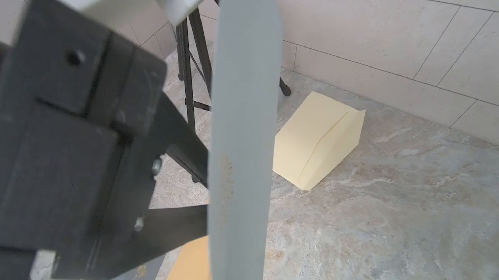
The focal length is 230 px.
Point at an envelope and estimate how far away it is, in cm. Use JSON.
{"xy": [318, 136], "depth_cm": 50.1}
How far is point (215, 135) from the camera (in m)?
0.076
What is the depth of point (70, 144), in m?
0.065
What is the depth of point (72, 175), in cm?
6.6
